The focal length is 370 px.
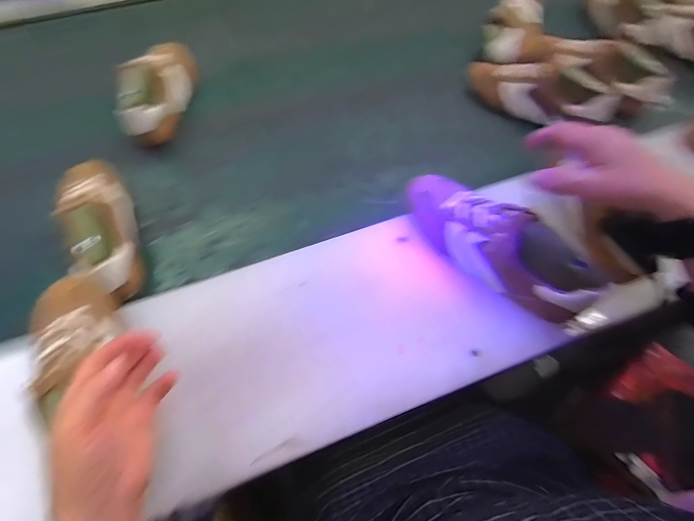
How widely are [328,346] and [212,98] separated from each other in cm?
57.8

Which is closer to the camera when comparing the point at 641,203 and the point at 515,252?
the point at 641,203

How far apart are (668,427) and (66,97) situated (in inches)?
65.71

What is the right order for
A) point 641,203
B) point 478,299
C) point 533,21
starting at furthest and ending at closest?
point 533,21, point 478,299, point 641,203

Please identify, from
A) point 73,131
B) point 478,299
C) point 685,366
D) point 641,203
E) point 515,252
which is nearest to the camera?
point 641,203

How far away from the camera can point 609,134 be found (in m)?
0.348

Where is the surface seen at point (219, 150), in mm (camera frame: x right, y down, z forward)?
(-271, -234, 793)

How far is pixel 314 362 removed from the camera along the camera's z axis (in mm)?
488

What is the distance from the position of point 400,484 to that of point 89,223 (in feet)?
1.750

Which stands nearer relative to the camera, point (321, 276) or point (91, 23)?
point (321, 276)

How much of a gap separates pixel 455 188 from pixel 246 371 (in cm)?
36.4

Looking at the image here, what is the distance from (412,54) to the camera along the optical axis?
87.9cm

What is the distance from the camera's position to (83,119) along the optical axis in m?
1.167

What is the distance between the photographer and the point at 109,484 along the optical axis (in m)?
0.263

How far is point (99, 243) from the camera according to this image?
488mm

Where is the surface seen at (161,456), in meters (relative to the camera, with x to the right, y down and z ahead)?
(-0.191, 0.202, 0.385)

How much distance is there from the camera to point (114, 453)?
0.882ft

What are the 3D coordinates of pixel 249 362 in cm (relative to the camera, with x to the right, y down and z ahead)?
(-12.4, 12.9, 47.4)

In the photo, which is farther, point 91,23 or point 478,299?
point 91,23

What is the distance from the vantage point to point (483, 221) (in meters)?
0.454

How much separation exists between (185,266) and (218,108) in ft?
1.254

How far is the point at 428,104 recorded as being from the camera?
2.990 ft

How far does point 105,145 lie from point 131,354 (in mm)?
1160
